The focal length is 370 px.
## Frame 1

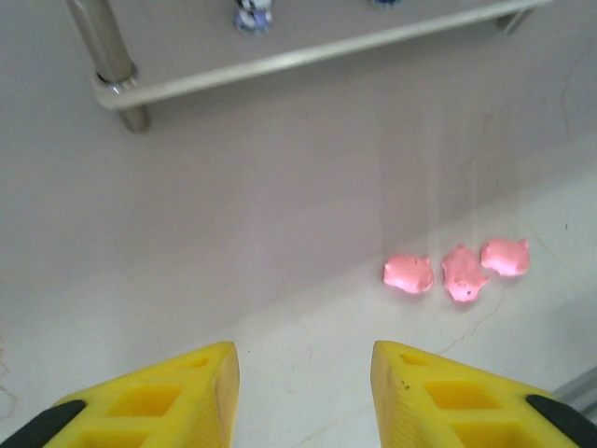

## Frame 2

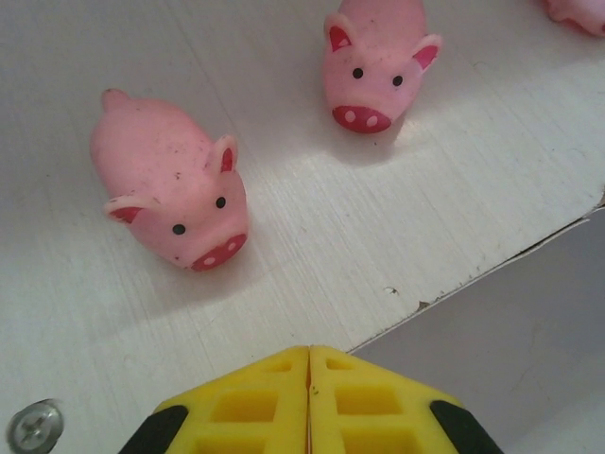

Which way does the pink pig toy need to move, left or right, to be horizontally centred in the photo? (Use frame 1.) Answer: Left.
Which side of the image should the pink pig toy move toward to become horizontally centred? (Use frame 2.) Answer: Right.
